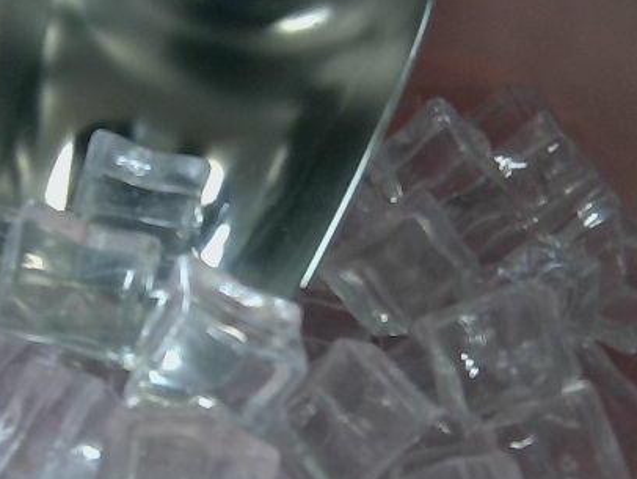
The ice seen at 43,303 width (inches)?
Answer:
That'd be about 1.3in.
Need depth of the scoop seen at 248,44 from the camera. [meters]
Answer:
I'd say 0.192m.
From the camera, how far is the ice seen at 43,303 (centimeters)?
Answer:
About 16.3cm from the camera.
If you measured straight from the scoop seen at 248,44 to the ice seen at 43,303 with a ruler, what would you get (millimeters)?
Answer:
Straight line: 87mm.
